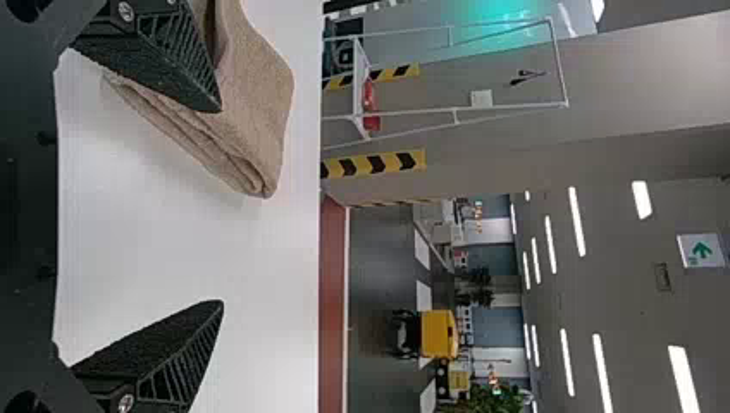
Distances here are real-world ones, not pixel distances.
From point (307, 255) to point (433, 123) it is 6 feet.
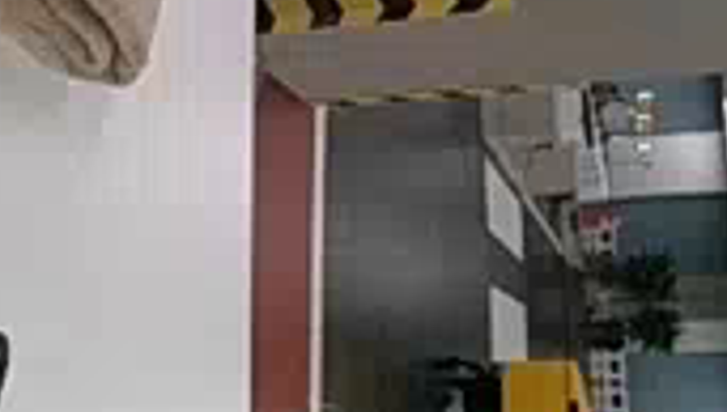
From point (461, 235) to point (252, 392) it is 11 feet.
